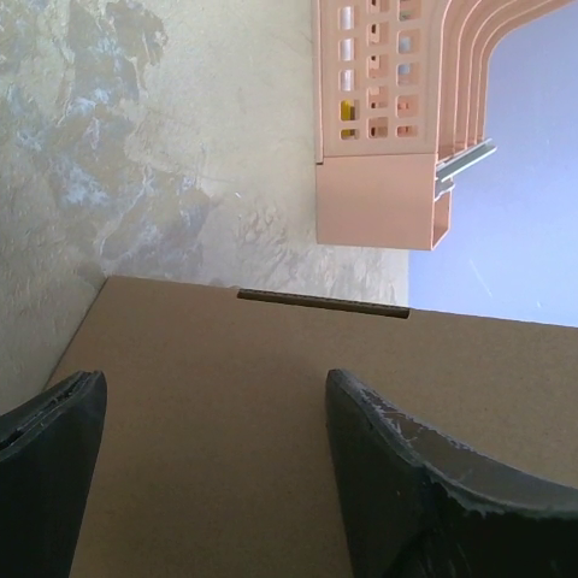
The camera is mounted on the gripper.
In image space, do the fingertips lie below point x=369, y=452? No
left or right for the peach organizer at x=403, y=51 Right
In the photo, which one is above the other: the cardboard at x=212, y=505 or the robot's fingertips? The robot's fingertips
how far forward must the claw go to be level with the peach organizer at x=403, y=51 Around 276 millimetres
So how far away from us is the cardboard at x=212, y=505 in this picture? Around 144 millimetres
